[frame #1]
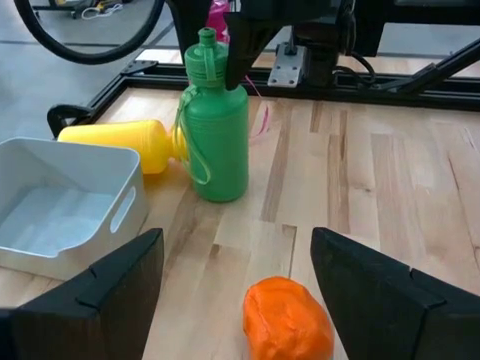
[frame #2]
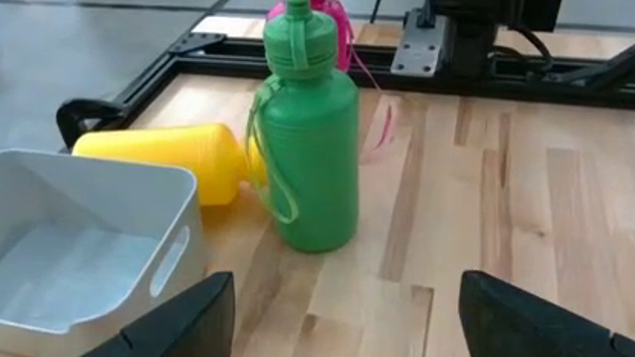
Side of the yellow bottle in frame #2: left.
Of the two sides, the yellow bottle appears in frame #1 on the left.
